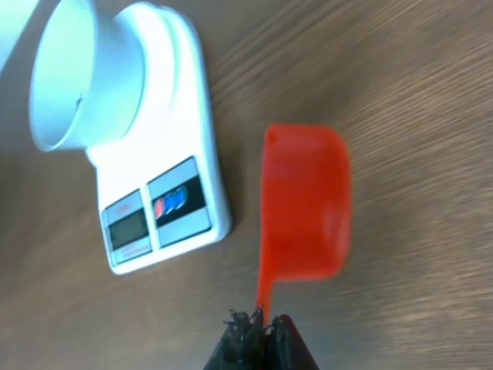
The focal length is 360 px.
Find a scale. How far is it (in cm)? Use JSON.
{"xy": [163, 207], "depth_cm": 28.3}
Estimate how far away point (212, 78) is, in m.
0.288
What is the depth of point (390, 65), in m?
0.193
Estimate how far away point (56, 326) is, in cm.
44.2
